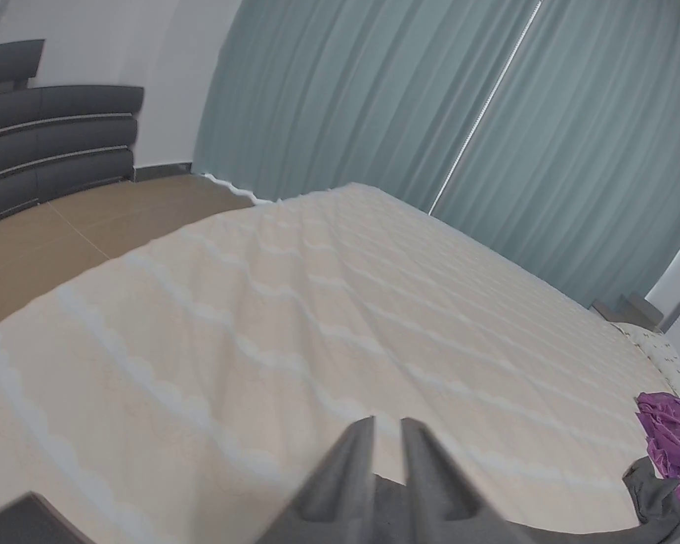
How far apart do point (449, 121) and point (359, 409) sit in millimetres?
1457

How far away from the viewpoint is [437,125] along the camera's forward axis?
121.1 centimetres

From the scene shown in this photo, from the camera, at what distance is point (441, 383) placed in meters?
0.236

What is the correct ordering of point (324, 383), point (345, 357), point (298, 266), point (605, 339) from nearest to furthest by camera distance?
point (324, 383) < point (345, 357) < point (298, 266) < point (605, 339)

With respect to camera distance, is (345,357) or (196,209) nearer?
(345,357)

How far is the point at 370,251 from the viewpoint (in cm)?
46.9

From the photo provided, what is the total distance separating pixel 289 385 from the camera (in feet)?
0.619

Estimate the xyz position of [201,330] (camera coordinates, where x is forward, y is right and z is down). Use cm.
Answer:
(20.2, -11.6, 4.7)

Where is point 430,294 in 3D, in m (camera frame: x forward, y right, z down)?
(0.405, 0.149, 0.036)

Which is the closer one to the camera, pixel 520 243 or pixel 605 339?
pixel 605 339

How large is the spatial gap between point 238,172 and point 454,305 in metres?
1.758

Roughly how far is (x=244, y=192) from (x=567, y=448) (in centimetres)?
198.8

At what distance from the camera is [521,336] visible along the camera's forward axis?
390 millimetres

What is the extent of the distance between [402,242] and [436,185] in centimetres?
92.0

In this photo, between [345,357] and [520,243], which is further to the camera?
[520,243]

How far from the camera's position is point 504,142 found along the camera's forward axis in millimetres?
1101

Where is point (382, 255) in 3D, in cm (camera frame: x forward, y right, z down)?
(47.2, 7.8, -3.0)

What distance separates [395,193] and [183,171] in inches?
59.63

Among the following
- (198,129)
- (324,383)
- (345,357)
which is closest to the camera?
(324,383)

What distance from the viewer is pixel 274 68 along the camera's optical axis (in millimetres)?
1357

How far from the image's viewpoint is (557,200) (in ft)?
3.602

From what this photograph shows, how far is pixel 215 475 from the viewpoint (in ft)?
0.386

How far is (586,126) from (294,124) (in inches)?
66.19
